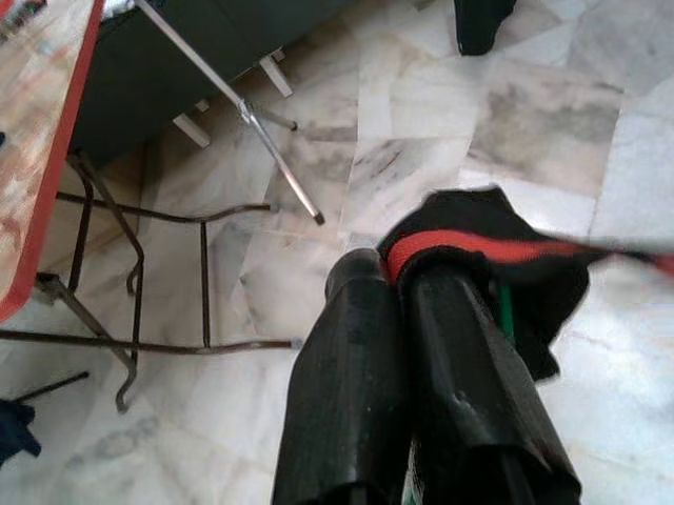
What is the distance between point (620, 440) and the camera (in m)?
0.682

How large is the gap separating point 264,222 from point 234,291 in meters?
0.220

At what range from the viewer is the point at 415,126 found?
44.33 inches

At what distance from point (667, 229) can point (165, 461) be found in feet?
3.995

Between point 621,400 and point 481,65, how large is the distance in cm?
84.8

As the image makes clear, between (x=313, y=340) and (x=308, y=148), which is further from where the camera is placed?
(x=308, y=148)

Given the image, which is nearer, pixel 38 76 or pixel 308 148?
pixel 38 76

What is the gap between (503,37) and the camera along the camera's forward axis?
43.88 inches

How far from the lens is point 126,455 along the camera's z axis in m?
1.126

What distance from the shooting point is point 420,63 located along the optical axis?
1.215 meters

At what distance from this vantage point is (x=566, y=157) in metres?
0.906

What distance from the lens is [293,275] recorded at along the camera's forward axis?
1107mm

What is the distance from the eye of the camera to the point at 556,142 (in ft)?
3.042

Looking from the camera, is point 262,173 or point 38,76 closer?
point 38,76

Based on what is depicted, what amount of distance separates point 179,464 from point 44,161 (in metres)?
0.825

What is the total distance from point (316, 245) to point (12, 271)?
0.749 metres

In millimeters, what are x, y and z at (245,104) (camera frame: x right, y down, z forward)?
(-223, -355, 1026)

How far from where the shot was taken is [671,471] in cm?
64.3

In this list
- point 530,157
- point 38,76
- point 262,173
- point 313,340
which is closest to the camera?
point 313,340

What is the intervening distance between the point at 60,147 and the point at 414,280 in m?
0.594

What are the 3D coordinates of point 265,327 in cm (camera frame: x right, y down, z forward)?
(-18.2, 19.8, 107.4)

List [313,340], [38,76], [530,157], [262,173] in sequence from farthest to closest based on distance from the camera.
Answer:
[262,173] → [530,157] → [38,76] → [313,340]

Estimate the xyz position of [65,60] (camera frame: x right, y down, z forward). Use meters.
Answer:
(-0.424, -0.296, 0.653)
